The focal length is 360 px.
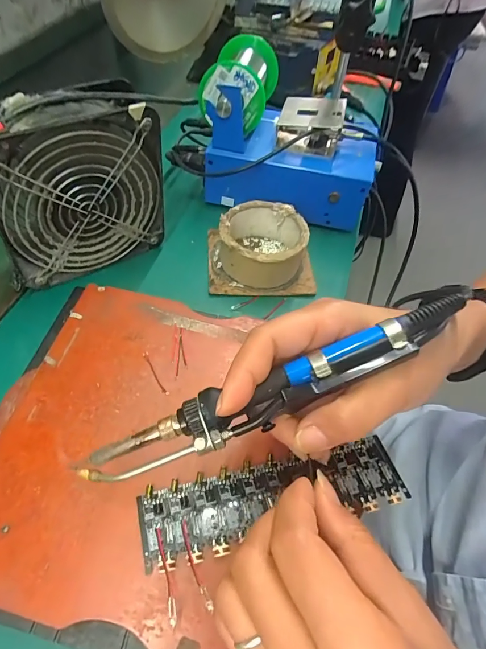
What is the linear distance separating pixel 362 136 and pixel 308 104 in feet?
0.224

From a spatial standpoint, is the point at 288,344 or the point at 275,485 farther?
the point at 275,485

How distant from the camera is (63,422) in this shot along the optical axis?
0.793ft

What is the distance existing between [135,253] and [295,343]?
0.870 ft

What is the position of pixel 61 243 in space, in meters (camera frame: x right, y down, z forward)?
(-0.168, -0.074, 0.321)

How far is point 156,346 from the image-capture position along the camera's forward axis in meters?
0.285

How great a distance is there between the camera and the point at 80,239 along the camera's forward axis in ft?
1.084

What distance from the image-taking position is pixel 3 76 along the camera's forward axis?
0.697 meters

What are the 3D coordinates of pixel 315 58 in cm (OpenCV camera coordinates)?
(9.9, -37.9, 54.8)

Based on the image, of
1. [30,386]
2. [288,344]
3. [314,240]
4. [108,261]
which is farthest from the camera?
[314,240]

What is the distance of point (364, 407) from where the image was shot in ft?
0.587

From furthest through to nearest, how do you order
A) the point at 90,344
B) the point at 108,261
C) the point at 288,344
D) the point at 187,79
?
the point at 187,79 > the point at 108,261 > the point at 90,344 > the point at 288,344

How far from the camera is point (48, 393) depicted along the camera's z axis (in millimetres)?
252

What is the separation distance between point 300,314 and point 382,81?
70.5cm

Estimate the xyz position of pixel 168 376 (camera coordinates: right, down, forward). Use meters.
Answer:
(-0.058, 0.040, 0.271)

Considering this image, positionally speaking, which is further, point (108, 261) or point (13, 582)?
point (108, 261)

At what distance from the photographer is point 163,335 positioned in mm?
292

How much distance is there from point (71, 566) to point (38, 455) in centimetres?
7.1

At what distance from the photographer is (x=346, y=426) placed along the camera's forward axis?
177 millimetres

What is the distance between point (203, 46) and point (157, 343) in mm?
607

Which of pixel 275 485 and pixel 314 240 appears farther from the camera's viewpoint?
pixel 314 240

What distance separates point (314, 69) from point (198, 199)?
0.897 ft

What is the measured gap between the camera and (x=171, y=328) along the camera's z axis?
0.298m
